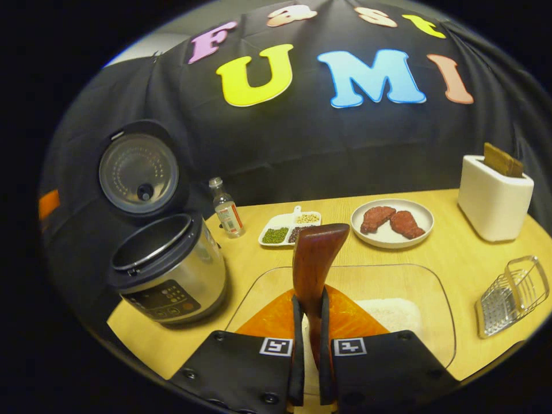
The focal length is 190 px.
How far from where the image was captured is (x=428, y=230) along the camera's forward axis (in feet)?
0.942

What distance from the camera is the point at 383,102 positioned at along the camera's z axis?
459mm

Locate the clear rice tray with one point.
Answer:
(432, 287)

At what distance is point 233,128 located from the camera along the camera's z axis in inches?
26.82

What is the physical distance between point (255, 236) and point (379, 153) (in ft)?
1.704

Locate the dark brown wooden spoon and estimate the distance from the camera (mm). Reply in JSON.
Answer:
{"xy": [314, 258], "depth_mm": 95}

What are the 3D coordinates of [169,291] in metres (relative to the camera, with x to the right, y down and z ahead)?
(-0.171, 0.140, 0.218)

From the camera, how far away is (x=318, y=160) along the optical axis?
63.6 centimetres

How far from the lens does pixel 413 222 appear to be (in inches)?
13.45

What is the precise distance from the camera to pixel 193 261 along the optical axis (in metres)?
0.248

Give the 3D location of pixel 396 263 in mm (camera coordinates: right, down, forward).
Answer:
(218, 120, 274)

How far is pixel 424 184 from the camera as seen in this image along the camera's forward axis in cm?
52.5

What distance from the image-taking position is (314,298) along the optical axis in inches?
4.02

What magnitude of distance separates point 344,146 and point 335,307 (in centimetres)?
61.2

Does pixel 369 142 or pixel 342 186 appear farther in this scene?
pixel 342 186

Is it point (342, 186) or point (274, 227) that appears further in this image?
point (342, 186)

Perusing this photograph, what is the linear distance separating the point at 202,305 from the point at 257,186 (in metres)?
0.583

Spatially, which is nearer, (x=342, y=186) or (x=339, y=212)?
(x=339, y=212)

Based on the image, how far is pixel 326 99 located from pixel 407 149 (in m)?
0.351
